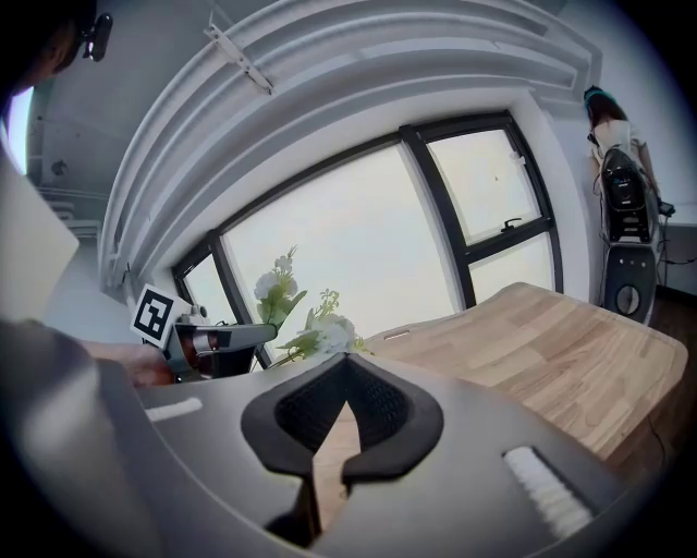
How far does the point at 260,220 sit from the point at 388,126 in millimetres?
1067

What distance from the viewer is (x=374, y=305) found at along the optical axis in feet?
3.514

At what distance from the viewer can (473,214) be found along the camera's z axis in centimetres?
87.4

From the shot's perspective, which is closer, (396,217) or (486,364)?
(486,364)

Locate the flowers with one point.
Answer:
(316, 331)

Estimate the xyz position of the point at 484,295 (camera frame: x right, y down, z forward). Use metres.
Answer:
(0.918, 0.163, 0.922)

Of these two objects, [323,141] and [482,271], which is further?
[482,271]

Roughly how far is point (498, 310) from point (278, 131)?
4.406ft

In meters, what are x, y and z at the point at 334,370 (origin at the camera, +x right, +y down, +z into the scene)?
(-0.008, 0.059, 0.090)

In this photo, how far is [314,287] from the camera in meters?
1.123

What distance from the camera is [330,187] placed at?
1.005m

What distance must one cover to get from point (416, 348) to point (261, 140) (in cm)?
125.6

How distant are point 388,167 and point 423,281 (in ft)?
2.507

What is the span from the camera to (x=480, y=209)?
0.857 meters

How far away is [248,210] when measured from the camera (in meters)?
1.074

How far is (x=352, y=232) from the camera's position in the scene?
1024 mm

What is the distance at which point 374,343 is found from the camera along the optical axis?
0.689m

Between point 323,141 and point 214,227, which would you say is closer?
point 323,141
